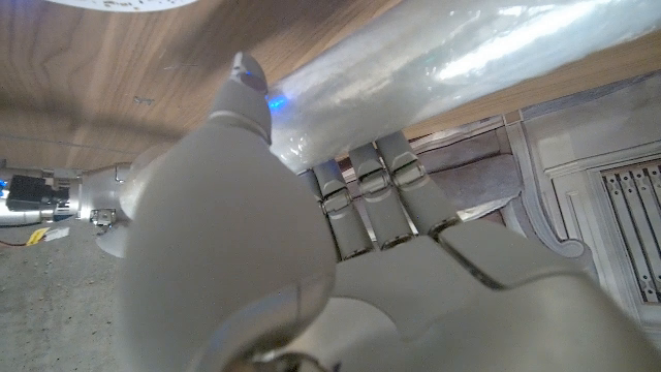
what is distance between the spot at pixel (99, 177) and the spot at pixel (474, 211)
[inches] Format: JSON -> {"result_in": 23.9}
Estimate the camera's range to the spot at pixel (105, 150). [inches] Format: JSON -> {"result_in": 17.8}
At what distance from the camera does the spot at pixel (474, 211) appear, in inches? Format: JSON -> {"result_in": 17.9}
Depth estimate for the spot at pixel (455, 138), please. [inches] Format: JSON -> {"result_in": 19.4}
For this image, is the camera closer to the spot at pixel (99, 177) or not, when compared with the spot at pixel (571, 215)? Format: JSON -> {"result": true}
Which one is closer to the lens, the spot at pixel (101, 318) or the spot at pixel (480, 197), in this image? Format: JSON -> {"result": "spot at pixel (480, 197)"}
